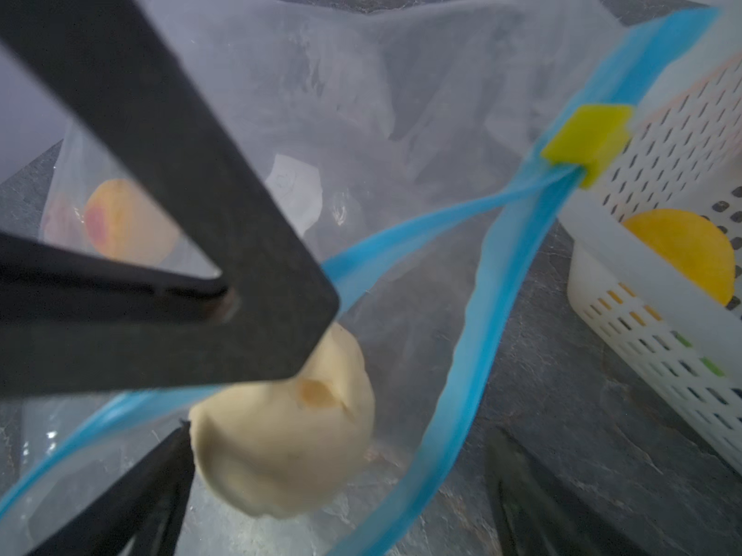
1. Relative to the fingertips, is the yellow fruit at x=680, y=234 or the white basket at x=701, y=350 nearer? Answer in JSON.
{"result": "white basket"}
